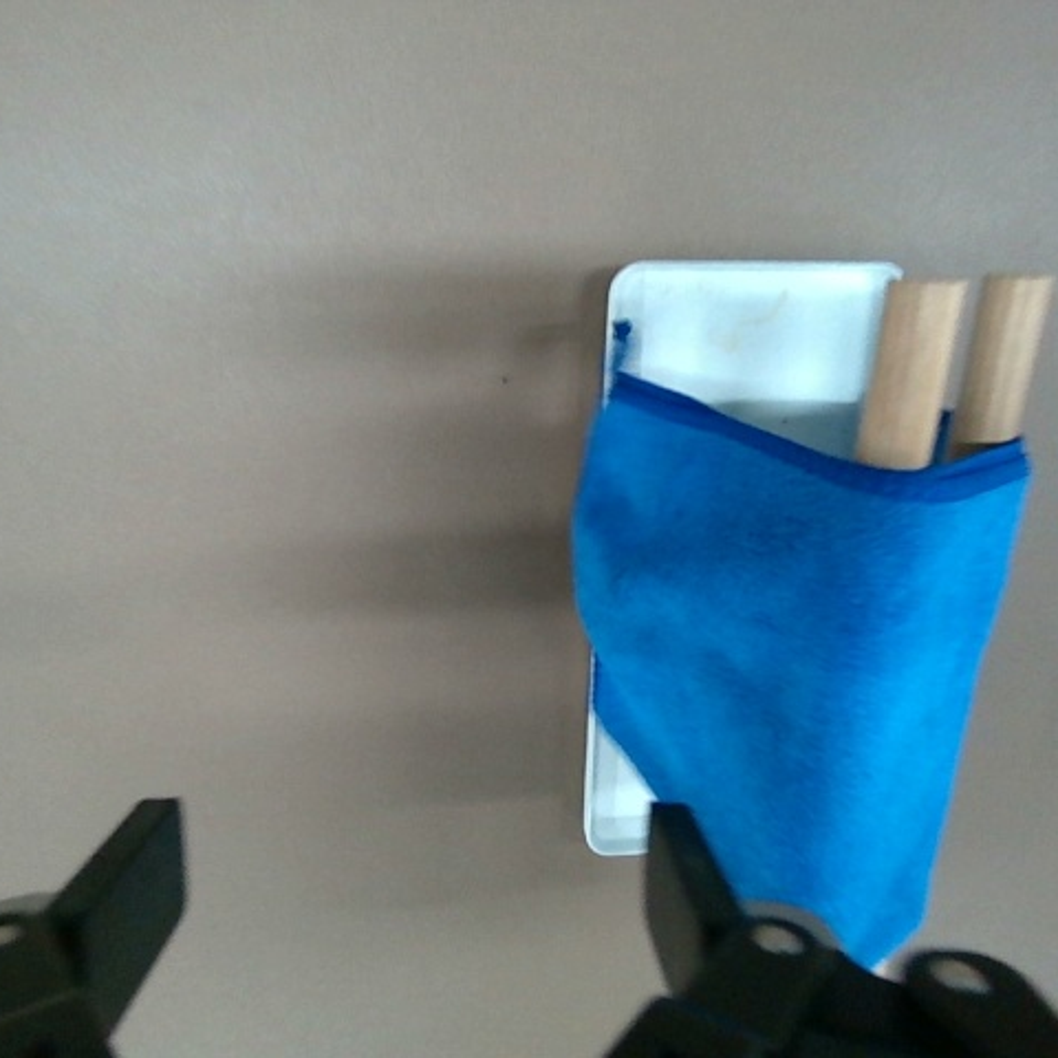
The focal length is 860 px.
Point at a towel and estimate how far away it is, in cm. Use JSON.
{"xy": [792, 600], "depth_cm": 21.9}
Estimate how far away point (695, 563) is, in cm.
25.0
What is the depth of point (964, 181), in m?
0.307
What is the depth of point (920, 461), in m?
0.196
